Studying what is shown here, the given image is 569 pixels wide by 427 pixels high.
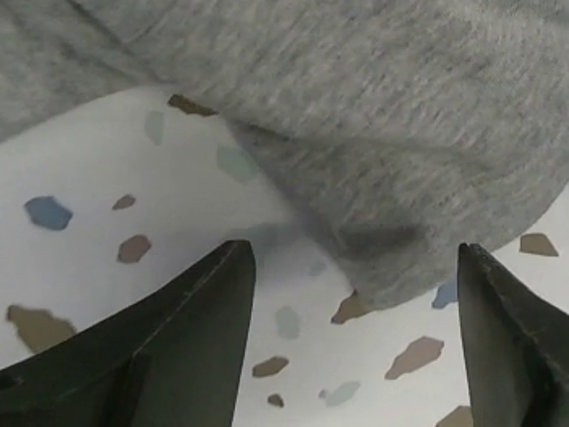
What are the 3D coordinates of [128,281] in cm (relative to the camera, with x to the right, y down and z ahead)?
(-3.7, 1.6, 16.3)

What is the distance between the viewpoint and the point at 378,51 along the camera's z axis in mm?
134

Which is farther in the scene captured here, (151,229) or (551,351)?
(151,229)

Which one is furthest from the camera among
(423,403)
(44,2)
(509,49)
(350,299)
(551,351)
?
(423,403)

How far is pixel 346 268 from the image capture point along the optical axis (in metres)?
0.177

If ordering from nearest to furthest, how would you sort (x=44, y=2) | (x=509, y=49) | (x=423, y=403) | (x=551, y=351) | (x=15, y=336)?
(x=551, y=351) < (x=44, y=2) < (x=509, y=49) < (x=15, y=336) < (x=423, y=403)

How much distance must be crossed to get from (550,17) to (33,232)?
0.131 meters

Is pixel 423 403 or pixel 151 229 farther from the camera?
pixel 423 403

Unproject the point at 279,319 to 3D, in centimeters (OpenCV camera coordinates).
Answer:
(-0.1, 2.9, 18.0)

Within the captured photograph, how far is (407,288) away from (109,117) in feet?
0.293

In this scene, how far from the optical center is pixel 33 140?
0.470 ft

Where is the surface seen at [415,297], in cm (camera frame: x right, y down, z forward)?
(4.0, 2.6, 19.1)

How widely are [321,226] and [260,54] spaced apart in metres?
0.057

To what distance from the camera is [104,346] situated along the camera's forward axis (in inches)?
3.63

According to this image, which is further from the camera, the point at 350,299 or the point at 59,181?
the point at 350,299

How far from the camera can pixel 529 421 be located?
75mm

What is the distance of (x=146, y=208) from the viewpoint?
6.16 inches

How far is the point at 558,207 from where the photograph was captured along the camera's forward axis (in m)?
0.193

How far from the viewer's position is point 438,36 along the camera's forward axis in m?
0.134

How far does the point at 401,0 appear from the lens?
12.9 centimetres

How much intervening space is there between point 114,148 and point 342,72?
0.054 meters

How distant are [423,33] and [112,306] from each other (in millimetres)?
99
